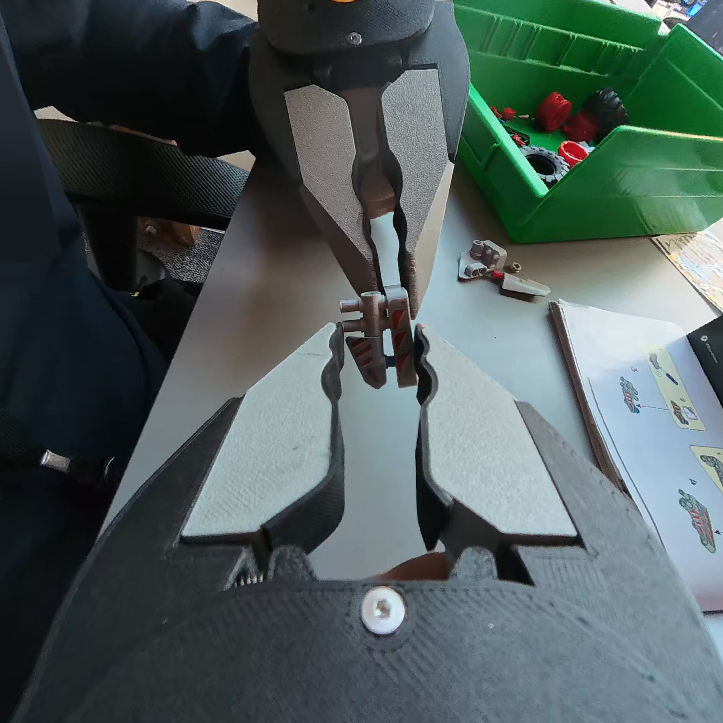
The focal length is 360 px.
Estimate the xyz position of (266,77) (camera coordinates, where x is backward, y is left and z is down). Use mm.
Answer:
(-152, 39, -117)

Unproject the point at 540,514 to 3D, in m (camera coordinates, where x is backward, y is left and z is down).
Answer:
(-0.065, -0.033, 0.028)

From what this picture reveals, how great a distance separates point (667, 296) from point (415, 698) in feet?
1.28

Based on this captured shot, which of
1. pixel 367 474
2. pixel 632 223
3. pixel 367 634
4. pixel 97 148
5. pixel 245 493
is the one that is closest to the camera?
pixel 367 634

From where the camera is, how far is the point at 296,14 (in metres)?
0.15

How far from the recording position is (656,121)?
398 millimetres

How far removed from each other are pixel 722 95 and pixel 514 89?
0.20 metres

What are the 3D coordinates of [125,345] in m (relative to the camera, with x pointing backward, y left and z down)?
(-0.265, 0.165, -0.011)

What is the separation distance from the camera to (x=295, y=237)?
0.795 feet

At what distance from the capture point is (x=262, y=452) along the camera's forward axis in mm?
80

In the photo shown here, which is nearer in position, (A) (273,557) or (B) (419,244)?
(A) (273,557)

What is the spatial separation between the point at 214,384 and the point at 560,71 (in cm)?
45.8

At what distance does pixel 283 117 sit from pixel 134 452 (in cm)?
15.4

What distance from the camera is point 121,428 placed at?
9.41 inches

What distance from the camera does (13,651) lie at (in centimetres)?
18.1

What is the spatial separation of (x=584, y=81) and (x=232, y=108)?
0.38m

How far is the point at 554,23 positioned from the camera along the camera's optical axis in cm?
33.1

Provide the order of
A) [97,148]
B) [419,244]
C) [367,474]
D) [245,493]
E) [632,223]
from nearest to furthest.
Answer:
[245,493] → [419,244] → [367,474] → [632,223] → [97,148]

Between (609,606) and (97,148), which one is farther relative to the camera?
(97,148)

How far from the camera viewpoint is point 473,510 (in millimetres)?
66

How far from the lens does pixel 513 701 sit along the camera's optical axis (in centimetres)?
4.1

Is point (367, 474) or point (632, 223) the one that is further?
point (632, 223)

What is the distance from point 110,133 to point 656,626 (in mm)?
478
